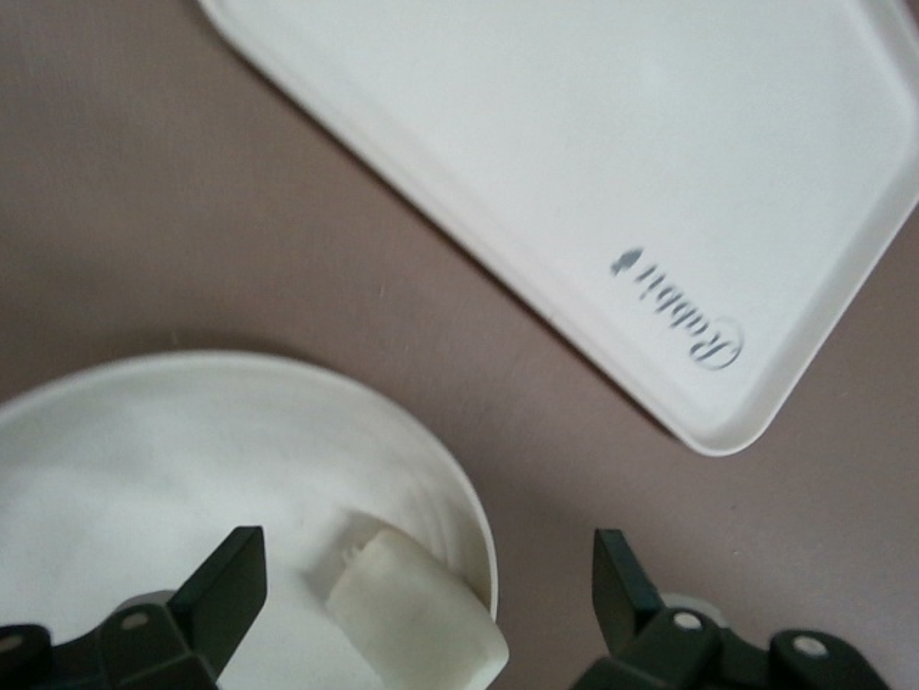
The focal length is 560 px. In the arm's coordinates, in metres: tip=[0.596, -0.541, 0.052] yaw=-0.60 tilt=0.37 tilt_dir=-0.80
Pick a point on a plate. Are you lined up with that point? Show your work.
Plate: at (135, 460)
Going straight down, the gripper lands at: (387, 493)
Offset right in the image ≈ -0.084 m
Offset up in the image ≈ 0.025 m
Image right, in the arm's axes = (cos(yaw), sin(yaw)) = (cos(-0.60), sin(-0.60)) = (0.825, -0.565)
Image up, in the arm's axes = (-sin(yaw), cos(yaw)) = (0.565, 0.825)
Move = offset right * image right + offset up * image up = -0.084 * (0.825, -0.565) + 0.025 * (0.565, 0.825) = (-0.055, 0.068) m
Target = tip + move = (0.596, -0.541) + (-0.055, 0.068) = (0.541, -0.473) m
Distance to move = sqrt((-0.055)^2 + 0.068^2) = 0.087 m
Lined up (within 0.02 m)? 0.087 >= 0.02, so no
